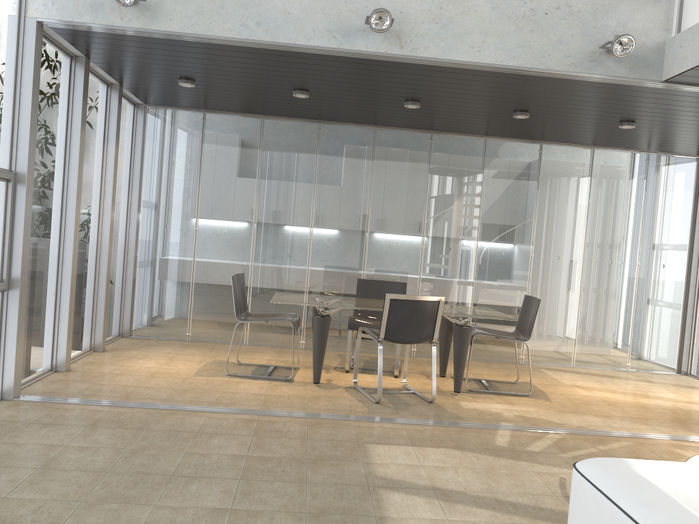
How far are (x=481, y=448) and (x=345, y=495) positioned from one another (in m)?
1.30

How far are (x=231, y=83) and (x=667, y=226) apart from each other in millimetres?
5442

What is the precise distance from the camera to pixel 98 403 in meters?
4.37

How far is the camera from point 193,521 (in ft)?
8.98

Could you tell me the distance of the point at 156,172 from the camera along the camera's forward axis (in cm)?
702

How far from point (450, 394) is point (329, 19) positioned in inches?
132

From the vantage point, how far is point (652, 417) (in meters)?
5.27

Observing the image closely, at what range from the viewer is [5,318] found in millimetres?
4280

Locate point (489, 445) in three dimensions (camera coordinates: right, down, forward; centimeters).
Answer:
(96, 126, 415)

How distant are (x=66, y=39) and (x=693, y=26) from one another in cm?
458

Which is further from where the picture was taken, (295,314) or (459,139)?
(459,139)

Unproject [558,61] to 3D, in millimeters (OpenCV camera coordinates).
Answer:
(1542, -1476, 4461)

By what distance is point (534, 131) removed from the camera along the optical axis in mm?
6685

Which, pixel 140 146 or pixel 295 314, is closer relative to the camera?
pixel 295 314

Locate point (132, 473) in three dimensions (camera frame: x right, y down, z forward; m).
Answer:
(-1.15, 1.12, 3.21)

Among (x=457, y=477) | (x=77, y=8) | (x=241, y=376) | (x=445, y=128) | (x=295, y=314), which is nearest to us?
(x=457, y=477)

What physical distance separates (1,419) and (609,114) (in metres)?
5.54

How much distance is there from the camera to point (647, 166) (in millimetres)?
7344

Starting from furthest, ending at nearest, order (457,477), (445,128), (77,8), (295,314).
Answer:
(445,128), (295,314), (77,8), (457,477)

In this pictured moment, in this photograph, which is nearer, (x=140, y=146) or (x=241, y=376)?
(x=241, y=376)

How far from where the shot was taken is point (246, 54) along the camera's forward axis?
4665mm

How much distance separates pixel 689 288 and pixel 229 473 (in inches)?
253

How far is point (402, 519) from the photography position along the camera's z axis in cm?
293
